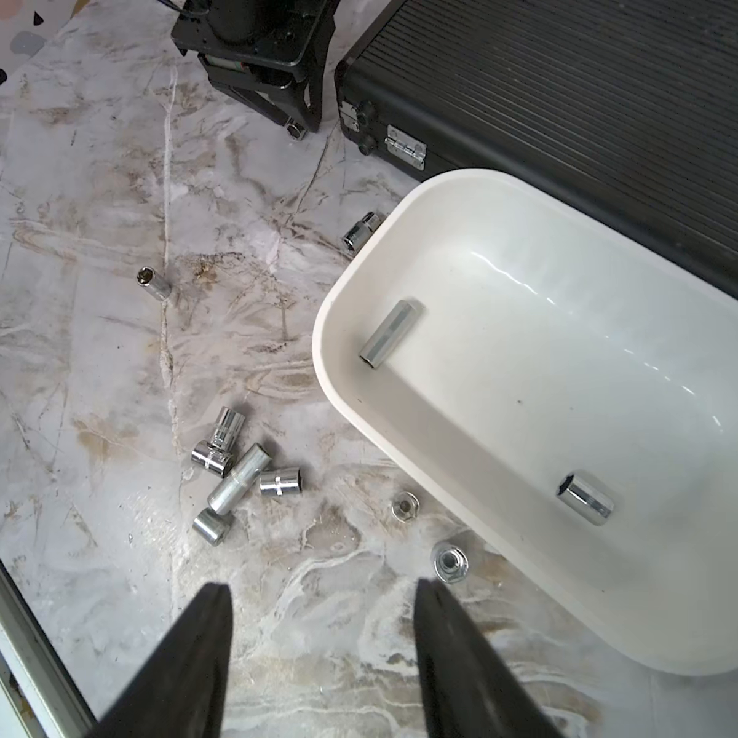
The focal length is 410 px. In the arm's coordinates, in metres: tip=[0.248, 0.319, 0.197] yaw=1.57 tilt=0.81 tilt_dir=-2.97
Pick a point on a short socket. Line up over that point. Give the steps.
Short socket: pixel (586, 498)
Spot straight below the gripper: (376, 549)
Offset right in the image ~ 0.121 m
Offset up in the image ~ 0.028 m
Image right, in the arm's axes = (cos(yaw), sin(yaw)) = (cos(1.57), sin(1.57)) = (0.001, 1.000)
Image up, in the arm's axes = (-sin(yaw), cos(yaw)) = (-1.000, 0.001)
Move = offset right * image right + offset up * image up = 0.121 * (0.001, 1.000) + 0.028 * (-1.000, 0.001) = (-0.028, 0.121) m
Goal = tip + move = (0.248, 0.319) + (-0.028, 0.121) = (0.220, 0.440) m
Distance to move = sqrt((-0.028)**2 + 0.121**2) = 0.124 m
Lined up already (within 0.02 m)? 0.124 >= 0.02, so no
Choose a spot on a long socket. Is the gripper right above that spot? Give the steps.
Long socket: pixel (390, 334)
Spot straight below the gripper: (376, 549)
Offset right in the image ~ 0.015 m
Offset up in the image ~ 0.130 m
Image right, in the arm's axes = (cos(yaw), sin(yaw)) = (cos(1.57), sin(1.57)) = (0.001, 1.000)
Image up, in the arm's axes = (-sin(yaw), cos(yaw)) = (-1.000, 0.001)
Move = offset right * image right + offset up * image up = 0.015 * (0.001, 1.000) + 0.130 * (-1.000, 0.001) = (-0.130, 0.015) m
Goal = tip + move = (0.248, 0.319) + (-0.130, 0.015) = (0.118, 0.334) m
Distance to move = sqrt((-0.130)**2 + 0.015**2) = 0.131 m
Lined up (within 0.02 m)? 0.131 >= 0.02, so no
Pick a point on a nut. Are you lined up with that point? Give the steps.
Nut: pixel (448, 561)
Spot straight below the gripper: (376, 549)
Offset right in the image ~ 0.043 m
Offset up in the image ~ -0.005 m
Image right, in the arm's axes = (cos(yaw), sin(yaw)) = (cos(1.57), sin(1.57)) = (0.001, 1.000)
Image up, in the arm's axes = (-sin(yaw), cos(yaw)) = (-1.000, 0.001)
Move = offset right * image right + offset up * image up = 0.043 * (0.001, 1.000) + (-0.005) * (-1.000, 0.001) = (0.005, 0.043) m
Goal = tip + move = (0.248, 0.319) + (0.005, 0.043) = (0.253, 0.362) m
Distance to move = sqrt(0.005**2 + 0.043**2) = 0.043 m
Lined up (within 0.02 m)? 0.043 >= 0.02, so no
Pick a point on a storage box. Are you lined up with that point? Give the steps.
Storage box: pixel (572, 384)
Spot straight below the gripper: (376, 549)
Offset right in the image ~ 0.129 m
Offset up in the image ~ 0.094 m
Image right, in the arm's axes = (cos(yaw), sin(yaw)) = (cos(1.57), sin(1.57)) = (0.001, 1.000)
Image up, in the arm's axes = (-sin(yaw), cos(yaw)) = (-1.000, 0.001)
Move = offset right * image right + offset up * image up = 0.129 * (0.001, 1.000) + 0.094 * (-1.000, 0.001) = (-0.094, 0.129) m
Goal = tip + move = (0.248, 0.319) + (-0.094, 0.129) = (0.154, 0.448) m
Distance to move = sqrt((-0.094)**2 + 0.129**2) = 0.160 m
Lined up (within 0.02 m)? 0.160 >= 0.02, so no
